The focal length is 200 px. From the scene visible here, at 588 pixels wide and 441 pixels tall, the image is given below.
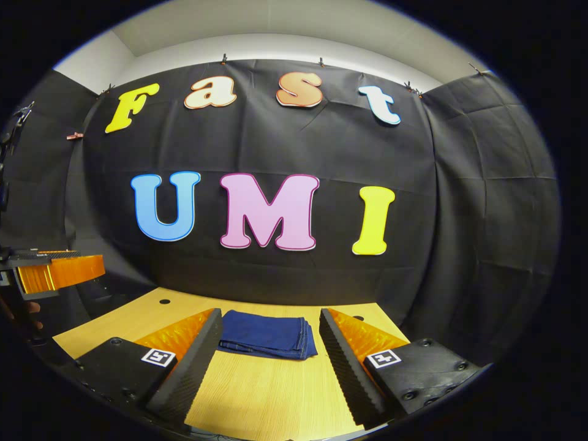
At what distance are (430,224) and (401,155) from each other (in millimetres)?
374

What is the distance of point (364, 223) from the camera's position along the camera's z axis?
74.8cm

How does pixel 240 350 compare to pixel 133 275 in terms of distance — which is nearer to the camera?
pixel 240 350

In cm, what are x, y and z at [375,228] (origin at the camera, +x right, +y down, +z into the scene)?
(33.0, 3.6, 75.3)

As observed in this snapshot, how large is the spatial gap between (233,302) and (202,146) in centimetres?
77.3

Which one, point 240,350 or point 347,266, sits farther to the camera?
point 347,266

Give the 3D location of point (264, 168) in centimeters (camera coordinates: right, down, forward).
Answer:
(-10.6, -22.0, 69.8)

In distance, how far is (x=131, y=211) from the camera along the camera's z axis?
0.687 meters

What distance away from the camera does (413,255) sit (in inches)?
30.89

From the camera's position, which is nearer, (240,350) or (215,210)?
(240,350)

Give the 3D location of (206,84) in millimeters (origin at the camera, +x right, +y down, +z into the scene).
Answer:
(-366, -707, 624)

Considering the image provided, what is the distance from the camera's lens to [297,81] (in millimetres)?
650

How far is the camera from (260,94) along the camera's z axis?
2.114 ft

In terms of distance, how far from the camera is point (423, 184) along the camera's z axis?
741 millimetres

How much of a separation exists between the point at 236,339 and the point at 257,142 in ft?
2.587

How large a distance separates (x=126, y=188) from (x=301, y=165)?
80.9 cm

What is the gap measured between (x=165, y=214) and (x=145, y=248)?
0.773 ft

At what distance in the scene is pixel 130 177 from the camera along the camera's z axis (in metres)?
0.663

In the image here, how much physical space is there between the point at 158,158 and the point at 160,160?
0.019 m

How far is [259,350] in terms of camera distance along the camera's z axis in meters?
0.463

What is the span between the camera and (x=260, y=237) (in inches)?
28.89
